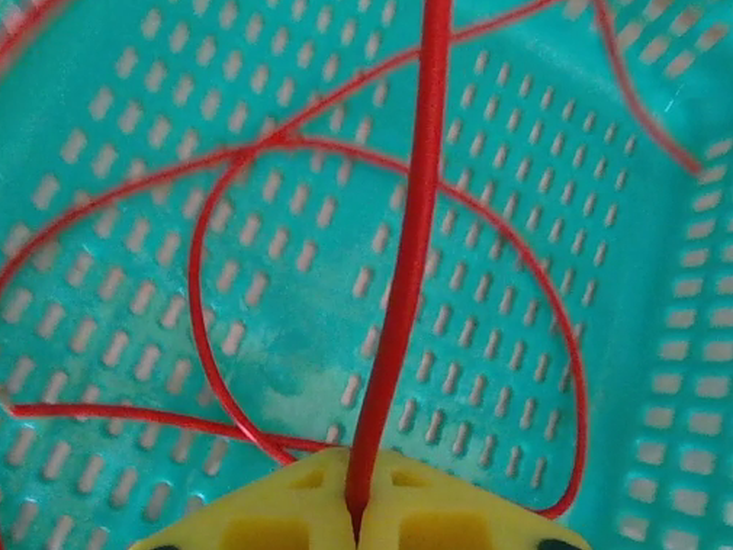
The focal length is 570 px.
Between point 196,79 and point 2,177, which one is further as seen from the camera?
point 196,79

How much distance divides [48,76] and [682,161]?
0.206 metres

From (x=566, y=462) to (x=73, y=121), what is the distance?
0.573ft

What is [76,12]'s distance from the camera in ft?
0.508

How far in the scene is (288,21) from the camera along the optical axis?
0.179m

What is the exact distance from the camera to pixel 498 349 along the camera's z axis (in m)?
0.177

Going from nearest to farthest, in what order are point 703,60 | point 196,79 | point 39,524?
point 39,524, point 196,79, point 703,60

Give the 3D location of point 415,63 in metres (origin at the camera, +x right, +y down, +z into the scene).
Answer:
(0.016, -0.070, 0.189)

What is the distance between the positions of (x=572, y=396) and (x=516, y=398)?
0.066ft

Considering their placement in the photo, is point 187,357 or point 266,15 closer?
point 187,357

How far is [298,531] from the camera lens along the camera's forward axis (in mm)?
72

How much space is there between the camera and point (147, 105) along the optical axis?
16.2 cm

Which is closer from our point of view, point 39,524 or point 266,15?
point 39,524

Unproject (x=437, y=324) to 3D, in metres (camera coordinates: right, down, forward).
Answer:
(0.022, 0.015, 0.175)

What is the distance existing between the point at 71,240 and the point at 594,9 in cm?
17.8

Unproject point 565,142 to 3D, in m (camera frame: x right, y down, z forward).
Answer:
(0.069, -0.046, 0.198)

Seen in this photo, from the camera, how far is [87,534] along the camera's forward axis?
13.7 centimetres

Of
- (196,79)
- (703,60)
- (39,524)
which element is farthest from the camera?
(703,60)

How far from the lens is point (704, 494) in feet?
0.477

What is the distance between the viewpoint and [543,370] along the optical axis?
0.181 m

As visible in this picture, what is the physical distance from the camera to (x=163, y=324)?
15.2 cm

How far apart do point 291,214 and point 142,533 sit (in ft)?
0.305

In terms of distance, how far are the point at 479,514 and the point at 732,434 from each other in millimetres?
110
